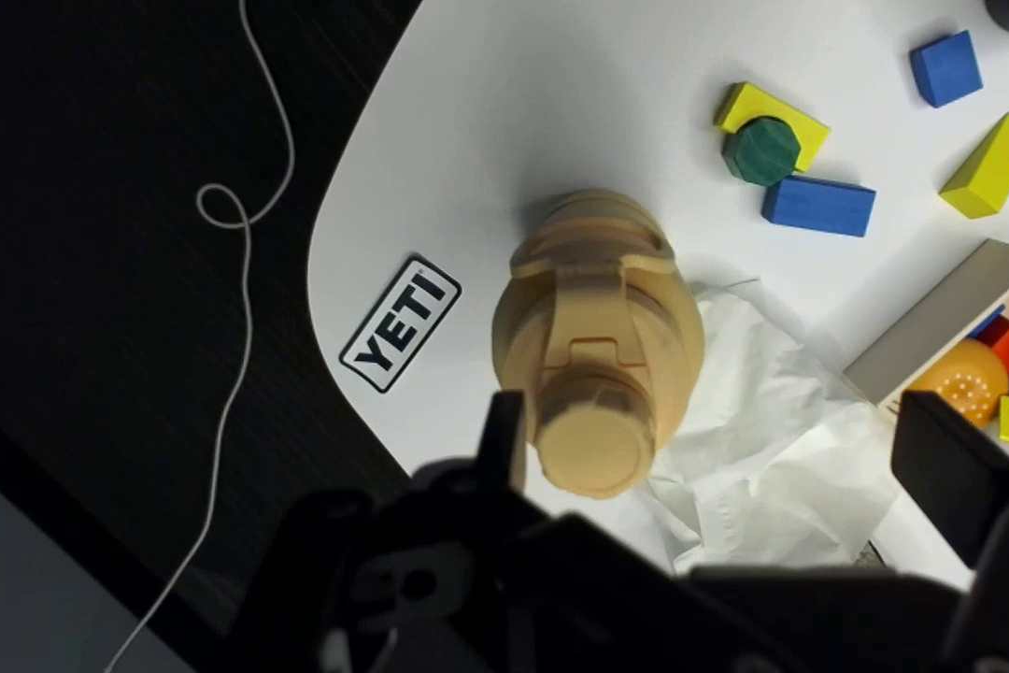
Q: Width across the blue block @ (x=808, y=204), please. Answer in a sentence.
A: Edge to edge, the blue block @ (x=808, y=204) spans 3.0 centimetres.
